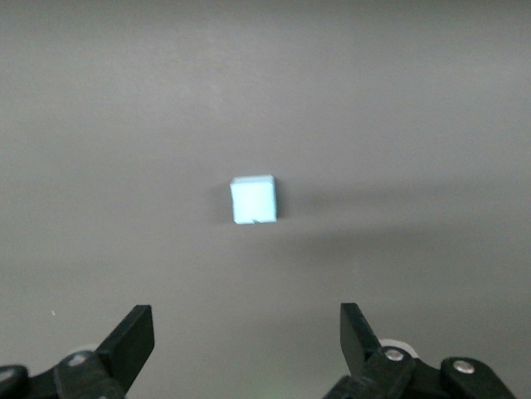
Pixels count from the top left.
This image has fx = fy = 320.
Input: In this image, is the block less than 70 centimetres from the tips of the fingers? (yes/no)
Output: Yes
